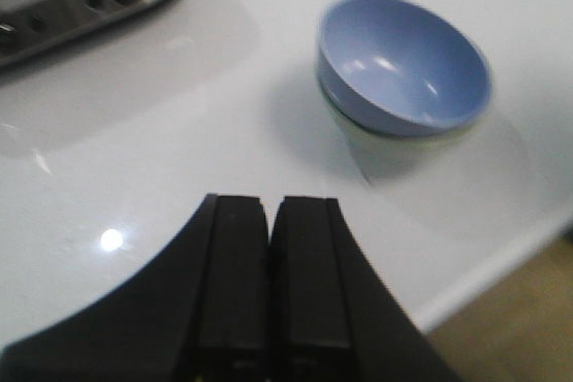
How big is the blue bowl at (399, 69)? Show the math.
Actual size ≈ 13.3 cm
Edge pixels: (318, 65), (486, 65)
Size in the image = 486 − 318 = 168 px
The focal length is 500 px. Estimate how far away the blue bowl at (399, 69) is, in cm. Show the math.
Depth = focal length × actual size / size in the image = 500 × 13.3 / 168 = 39.6 cm
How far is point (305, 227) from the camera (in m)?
0.10
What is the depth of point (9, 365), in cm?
6.1
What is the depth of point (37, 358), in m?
0.06
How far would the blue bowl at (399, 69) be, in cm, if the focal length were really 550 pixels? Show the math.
Depth = focal length × actual size / size in the image = 550 × 13.3 / 168 = 43.5 cm
